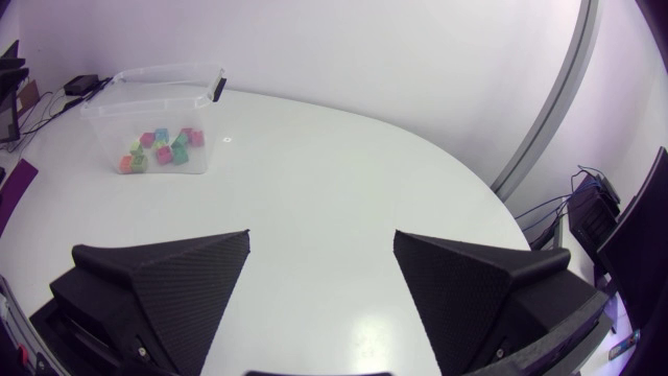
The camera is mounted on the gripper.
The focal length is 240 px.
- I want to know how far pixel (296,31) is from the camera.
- 58.7 cm
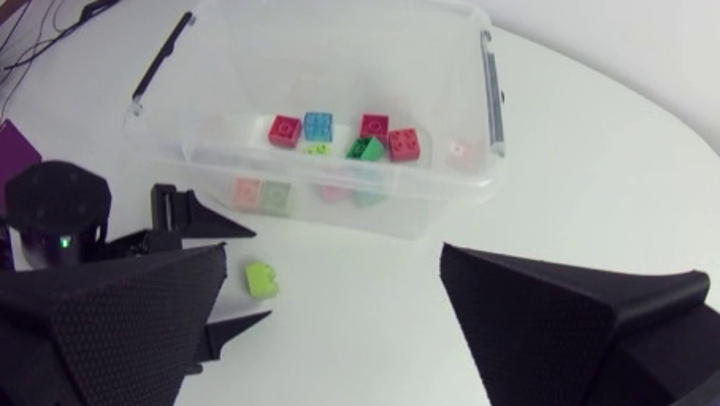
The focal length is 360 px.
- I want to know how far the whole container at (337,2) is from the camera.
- 29.4 cm
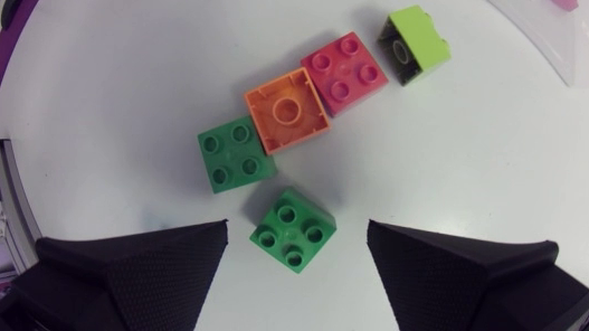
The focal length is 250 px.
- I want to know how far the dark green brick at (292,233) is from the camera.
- 11.9 cm
